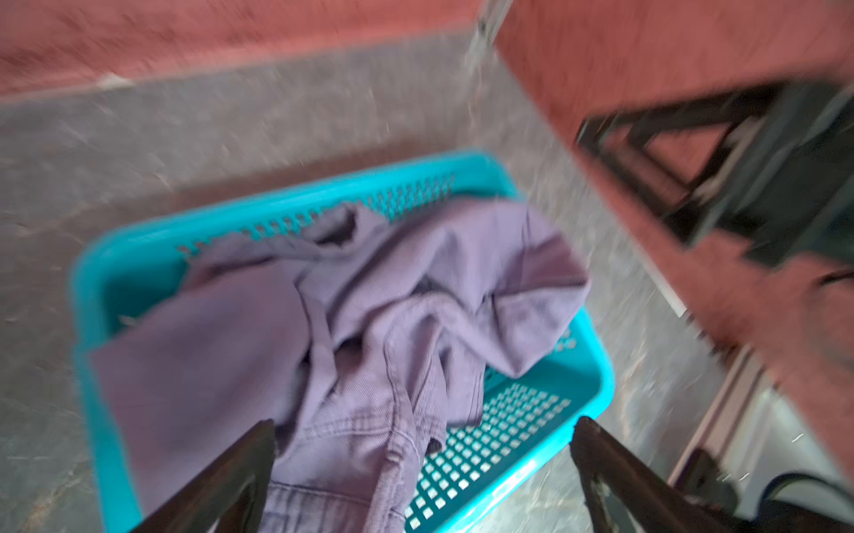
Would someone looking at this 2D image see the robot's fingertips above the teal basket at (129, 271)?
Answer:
no
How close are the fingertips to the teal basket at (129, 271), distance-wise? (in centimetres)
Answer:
23.0cm
